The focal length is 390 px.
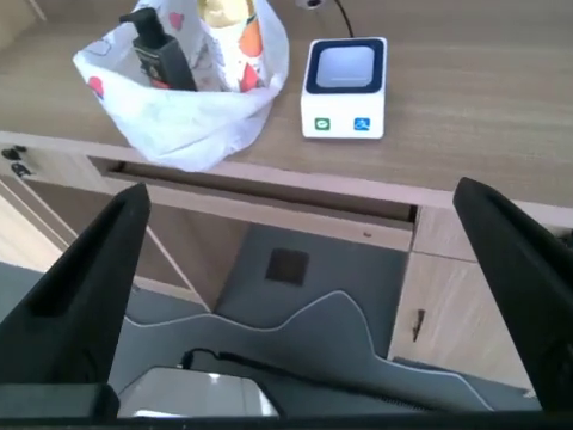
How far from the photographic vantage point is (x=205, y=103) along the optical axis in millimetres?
445

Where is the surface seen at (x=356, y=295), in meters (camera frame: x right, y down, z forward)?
(0.196, 0.227, 1.110)

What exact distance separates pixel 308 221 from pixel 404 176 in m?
0.165

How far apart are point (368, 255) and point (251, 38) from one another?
0.859 m

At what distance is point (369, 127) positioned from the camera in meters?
0.447

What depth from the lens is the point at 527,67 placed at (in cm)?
51.4

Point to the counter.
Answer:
[509,108]

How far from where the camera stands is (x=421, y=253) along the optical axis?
54.0cm

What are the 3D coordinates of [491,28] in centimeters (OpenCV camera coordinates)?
(30.0, -27.5, 58.0)

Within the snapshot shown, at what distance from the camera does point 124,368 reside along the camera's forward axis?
1067 mm

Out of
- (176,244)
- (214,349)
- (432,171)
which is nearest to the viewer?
(432,171)

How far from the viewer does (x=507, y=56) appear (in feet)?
1.749

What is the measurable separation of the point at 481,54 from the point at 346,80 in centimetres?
23.1

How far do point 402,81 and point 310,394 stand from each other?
0.772 meters

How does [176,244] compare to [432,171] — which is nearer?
[432,171]

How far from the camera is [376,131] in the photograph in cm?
45.0

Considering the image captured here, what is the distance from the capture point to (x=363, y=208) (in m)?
0.538

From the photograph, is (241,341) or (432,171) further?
(241,341)
